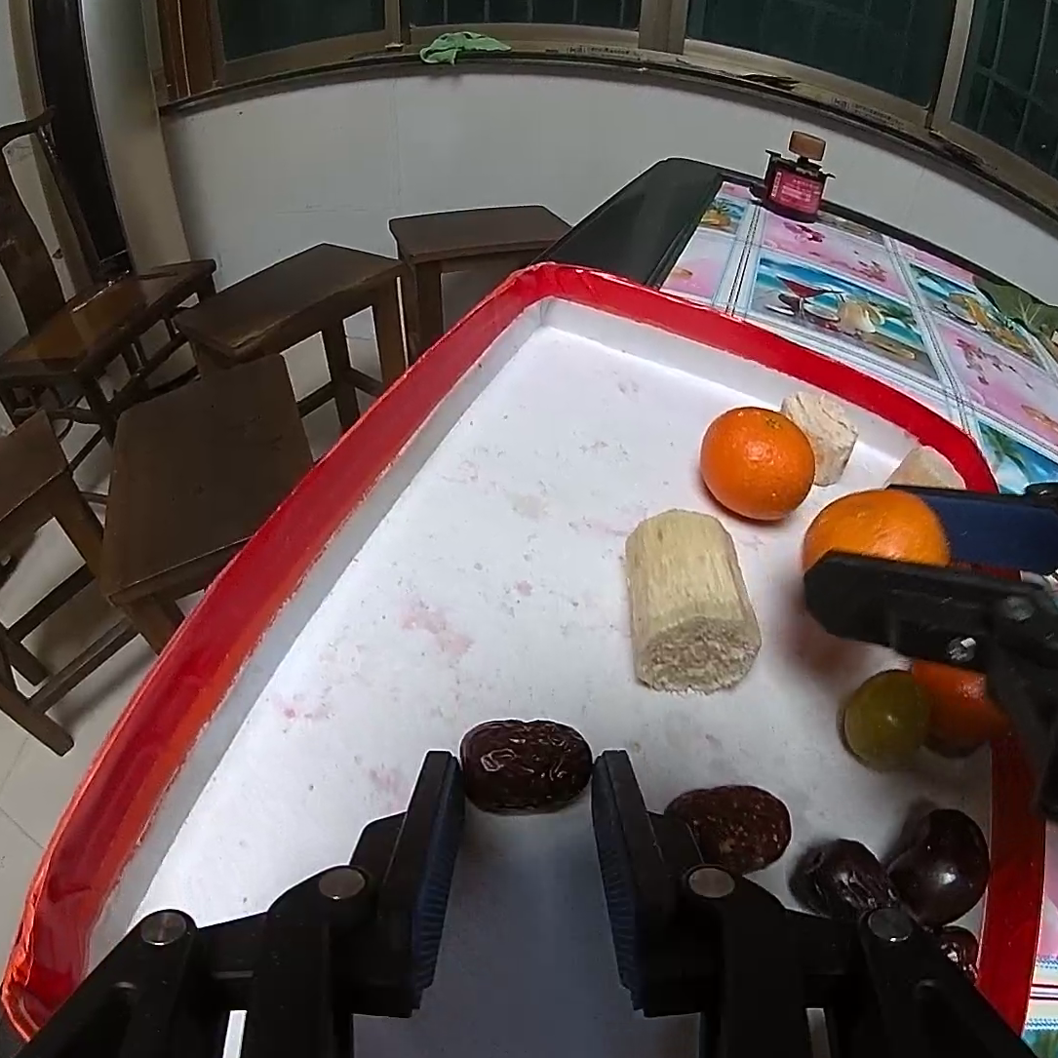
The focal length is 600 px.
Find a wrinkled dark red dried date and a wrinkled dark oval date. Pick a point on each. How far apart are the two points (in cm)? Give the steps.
Wrinkled dark red dried date: pixel (839, 879), depth ≈ 10.9 cm
Wrinkled dark oval date: pixel (519, 764), depth ≈ 11.9 cm
Gap across the image ≈ 7.5 cm
Depth gap = 11.9 - 10.9 = 1.0 cm
Total distance = √(gap across the image² + depth gap²) = √(7.5² + 1.0²) = 7.6 cm
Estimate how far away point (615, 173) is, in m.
1.052
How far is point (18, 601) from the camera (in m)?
1.040
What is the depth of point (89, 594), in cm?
104.8
